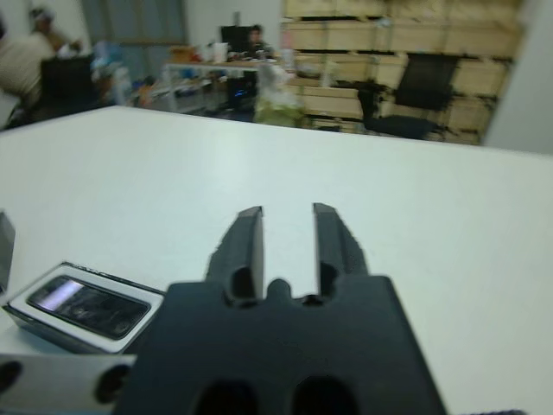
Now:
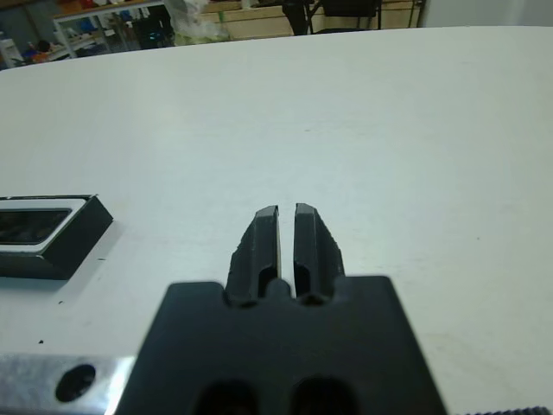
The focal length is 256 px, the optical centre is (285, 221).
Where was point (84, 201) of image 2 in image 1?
[161, 299]
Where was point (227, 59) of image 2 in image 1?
[304, 148]
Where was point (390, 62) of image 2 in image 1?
[462, 190]
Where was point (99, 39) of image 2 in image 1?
[197, 85]
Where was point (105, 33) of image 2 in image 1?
[203, 81]
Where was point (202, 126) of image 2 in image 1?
[273, 222]
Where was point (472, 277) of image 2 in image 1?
out of view
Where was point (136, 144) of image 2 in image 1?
[212, 227]
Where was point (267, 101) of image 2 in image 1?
[335, 208]
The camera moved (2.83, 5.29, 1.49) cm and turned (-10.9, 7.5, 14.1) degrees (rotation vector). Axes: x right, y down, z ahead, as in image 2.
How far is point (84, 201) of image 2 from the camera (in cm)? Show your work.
Match in image 1: (161, 299)
Lens distortion: small
Corrected for the turn = (161, 299) rotated by (10.9, -7.5, -14.1) degrees = (143, 284)
Shift in y = 284 - 201 = 83 px
Pixels from centre = 284 - 221 = 63 px
Depth = (focal length · move down - pixels from centre · move ahead) / shift = (256 · 5.29 - 63 · 1.49) / 83 = (1354.24 - 93.87) / 83 = 1260.37 / 83 = 15.2 cm
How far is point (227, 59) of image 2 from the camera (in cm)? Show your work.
Match in image 1: (304, 148)
Lens distortion: small
Corrected for the turn = (304, 148) rotated by (10.9, -7.5, -14.1) degrees = (245, 93)
Shift in y = 93 - 59 = 34 px
Pixels from centre = 93 - 221 = -128 px
Depth = (focal length · move down - pixels from centre · move ahead) / shift = (256 · 5.29 - (-128) · 1.49) / 34 = (1354.24 - (-190.72)) / 34 = 1544.96 / 34 = 45.4 cm
